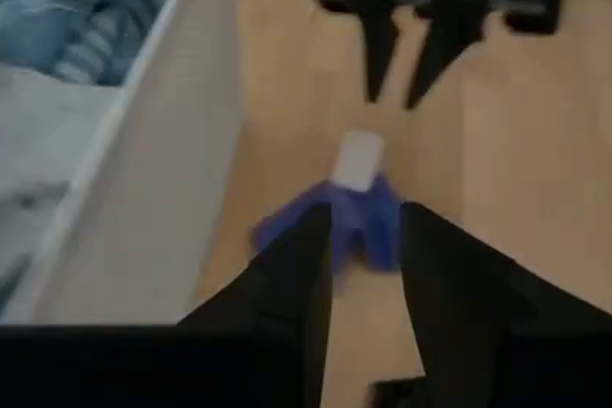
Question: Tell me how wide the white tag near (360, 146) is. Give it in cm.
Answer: Looks like 3.6 centimetres.

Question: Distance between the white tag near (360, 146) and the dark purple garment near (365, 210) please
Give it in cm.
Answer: Looks like 6.4 centimetres.

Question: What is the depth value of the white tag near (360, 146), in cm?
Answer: Roughly 42.1 centimetres from the viewpoint.

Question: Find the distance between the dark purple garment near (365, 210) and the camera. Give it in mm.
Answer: About 381 millimetres from the camera.

